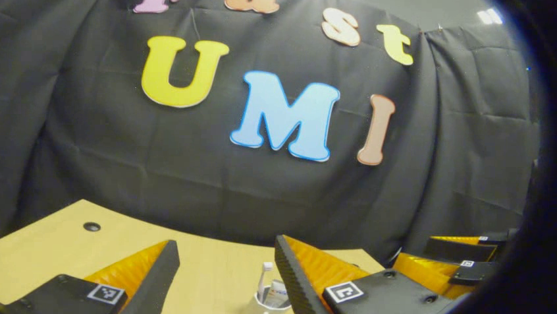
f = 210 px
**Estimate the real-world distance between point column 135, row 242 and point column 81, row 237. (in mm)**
about 144 millimeters

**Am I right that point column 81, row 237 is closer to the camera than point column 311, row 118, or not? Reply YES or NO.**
YES

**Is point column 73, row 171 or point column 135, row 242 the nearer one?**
point column 135, row 242

